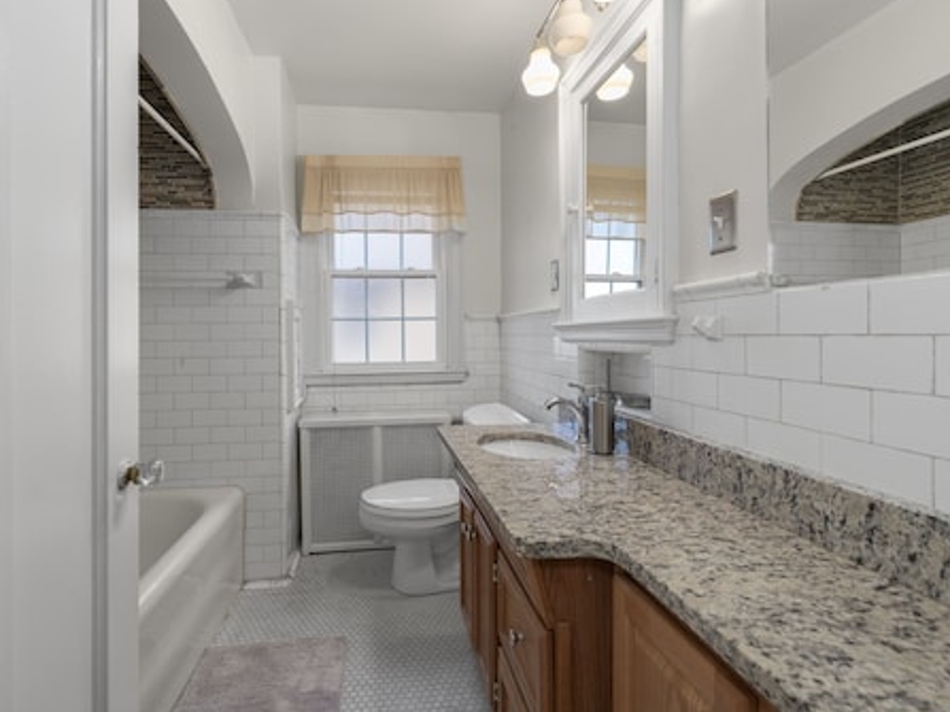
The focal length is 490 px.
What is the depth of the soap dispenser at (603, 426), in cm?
157.3
